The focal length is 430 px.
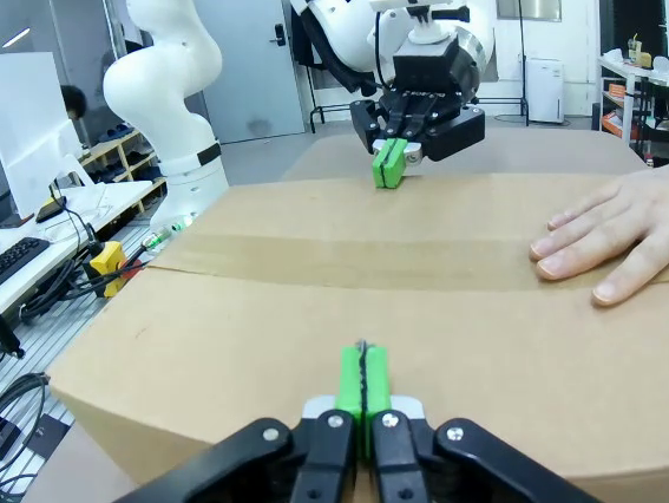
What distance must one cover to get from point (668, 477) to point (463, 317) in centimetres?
11.2

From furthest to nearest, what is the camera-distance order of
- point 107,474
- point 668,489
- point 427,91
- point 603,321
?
point 427,91
point 107,474
point 603,321
point 668,489

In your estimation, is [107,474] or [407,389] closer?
[407,389]

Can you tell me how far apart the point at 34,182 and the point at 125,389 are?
0.854 meters

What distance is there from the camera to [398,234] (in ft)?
0.821

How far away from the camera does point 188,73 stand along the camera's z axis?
0.615m

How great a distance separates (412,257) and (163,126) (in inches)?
21.47

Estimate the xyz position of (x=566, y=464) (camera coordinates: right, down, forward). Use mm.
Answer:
(72, 66, 105)

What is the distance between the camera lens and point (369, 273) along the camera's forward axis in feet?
0.705

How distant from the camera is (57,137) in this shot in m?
0.919

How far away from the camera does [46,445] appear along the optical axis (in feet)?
1.356

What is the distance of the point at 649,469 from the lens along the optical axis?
0.305 ft

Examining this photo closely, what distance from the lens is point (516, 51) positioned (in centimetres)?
323.6

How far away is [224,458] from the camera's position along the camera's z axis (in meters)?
0.090

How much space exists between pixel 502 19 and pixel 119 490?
3.956 meters

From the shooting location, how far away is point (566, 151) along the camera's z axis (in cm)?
59.2

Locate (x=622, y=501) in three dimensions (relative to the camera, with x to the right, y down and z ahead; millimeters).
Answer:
(101, 88, 104)

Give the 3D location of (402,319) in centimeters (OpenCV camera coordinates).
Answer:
(3.0, 3.0, 18.1)

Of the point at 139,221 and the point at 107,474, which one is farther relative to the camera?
the point at 139,221

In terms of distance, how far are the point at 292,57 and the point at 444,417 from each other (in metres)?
3.964

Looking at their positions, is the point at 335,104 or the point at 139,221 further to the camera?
the point at 335,104

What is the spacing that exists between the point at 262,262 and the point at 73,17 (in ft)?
11.233

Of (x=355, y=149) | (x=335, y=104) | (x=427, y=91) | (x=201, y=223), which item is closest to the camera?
(x=201, y=223)
